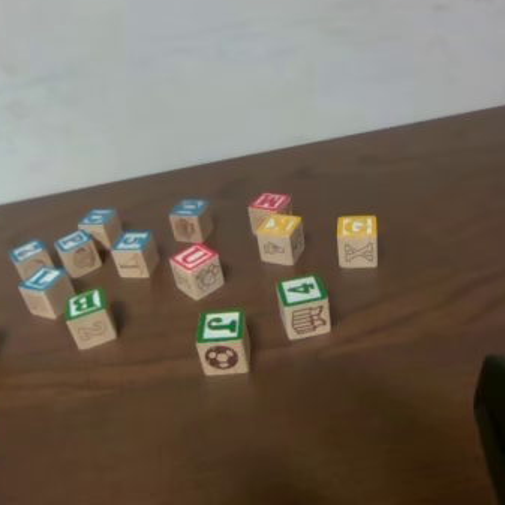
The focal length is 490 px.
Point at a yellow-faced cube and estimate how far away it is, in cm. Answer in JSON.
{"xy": [279, 234], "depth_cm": 39.7}
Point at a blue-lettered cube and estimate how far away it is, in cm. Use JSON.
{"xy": [47, 289], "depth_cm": 39.3}
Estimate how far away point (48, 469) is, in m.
0.28
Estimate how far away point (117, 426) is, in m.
0.30
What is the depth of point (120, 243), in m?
0.43
